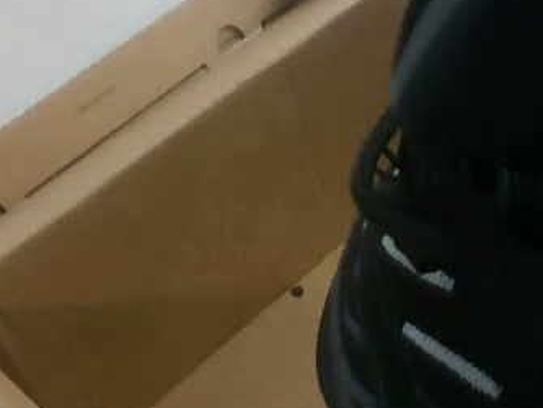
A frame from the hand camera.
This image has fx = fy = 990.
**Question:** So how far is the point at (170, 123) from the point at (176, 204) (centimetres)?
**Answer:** 3.8 centimetres.

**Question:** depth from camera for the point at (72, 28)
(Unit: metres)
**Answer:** 0.640 metres.

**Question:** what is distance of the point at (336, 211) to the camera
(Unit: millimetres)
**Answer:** 504 millimetres.

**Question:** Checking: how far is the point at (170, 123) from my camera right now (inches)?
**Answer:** 17.6 inches.

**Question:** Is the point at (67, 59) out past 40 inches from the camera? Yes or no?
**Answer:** No.

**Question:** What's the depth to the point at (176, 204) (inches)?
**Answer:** 17.3 inches.

